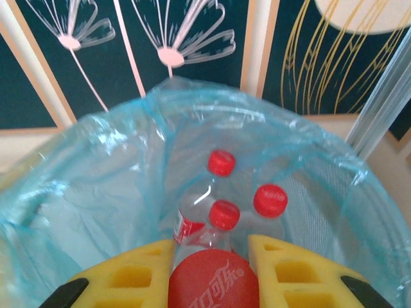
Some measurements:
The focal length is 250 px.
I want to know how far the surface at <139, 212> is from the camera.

25.5 centimetres

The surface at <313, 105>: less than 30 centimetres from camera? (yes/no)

no

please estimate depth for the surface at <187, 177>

29.6 centimetres

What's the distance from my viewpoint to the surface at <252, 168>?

27.4 centimetres

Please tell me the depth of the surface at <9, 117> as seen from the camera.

46.6 centimetres

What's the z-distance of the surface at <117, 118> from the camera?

22.4 centimetres

